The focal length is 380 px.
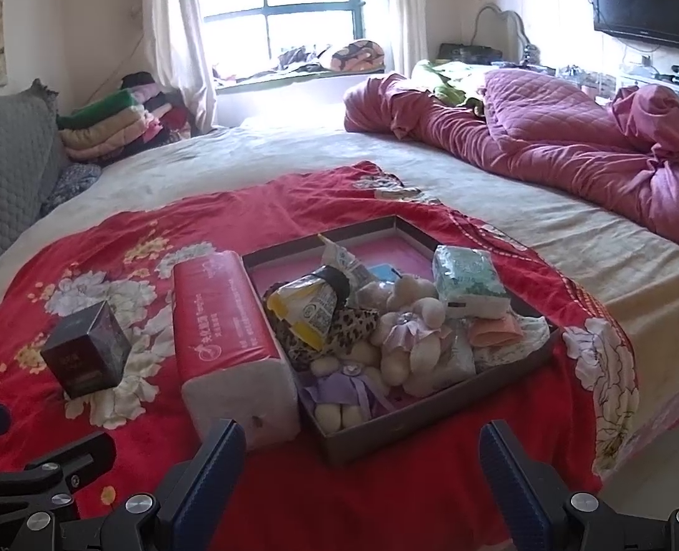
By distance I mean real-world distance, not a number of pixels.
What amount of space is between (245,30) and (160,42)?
1.141 meters

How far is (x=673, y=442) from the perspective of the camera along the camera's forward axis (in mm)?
639

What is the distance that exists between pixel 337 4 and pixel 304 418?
4.121 m

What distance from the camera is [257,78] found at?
289.9 cm

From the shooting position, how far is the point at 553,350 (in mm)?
311

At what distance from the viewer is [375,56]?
296.1 cm

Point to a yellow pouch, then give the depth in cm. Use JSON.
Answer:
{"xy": [305, 302], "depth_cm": 30.5}

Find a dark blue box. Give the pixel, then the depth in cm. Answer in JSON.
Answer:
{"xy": [87, 355], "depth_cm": 33.4}

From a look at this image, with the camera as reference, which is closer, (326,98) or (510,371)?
(510,371)

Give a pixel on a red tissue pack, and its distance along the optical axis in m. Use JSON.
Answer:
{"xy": [227, 333], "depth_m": 0.265}

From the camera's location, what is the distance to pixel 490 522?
0.235 metres

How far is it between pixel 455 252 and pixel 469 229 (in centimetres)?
22.4

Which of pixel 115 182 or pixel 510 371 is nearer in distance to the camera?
pixel 510 371

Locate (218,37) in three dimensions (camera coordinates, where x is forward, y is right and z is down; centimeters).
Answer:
(300.2, -115.7, -227.6)

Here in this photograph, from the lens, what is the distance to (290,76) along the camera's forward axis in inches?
112.06

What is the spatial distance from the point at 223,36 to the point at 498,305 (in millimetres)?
3790

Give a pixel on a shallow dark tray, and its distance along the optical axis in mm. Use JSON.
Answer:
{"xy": [417, 416], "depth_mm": 260}

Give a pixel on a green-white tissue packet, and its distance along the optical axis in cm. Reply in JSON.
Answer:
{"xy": [464, 280], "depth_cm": 28.4}

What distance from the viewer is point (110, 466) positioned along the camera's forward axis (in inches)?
5.42

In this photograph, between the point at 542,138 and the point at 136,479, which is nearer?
the point at 136,479

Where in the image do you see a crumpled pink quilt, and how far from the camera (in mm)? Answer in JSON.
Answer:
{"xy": [561, 152], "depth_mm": 689}

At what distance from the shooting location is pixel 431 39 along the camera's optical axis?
2.946 metres

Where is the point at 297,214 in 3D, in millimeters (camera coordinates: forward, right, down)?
(665, -74, -107)
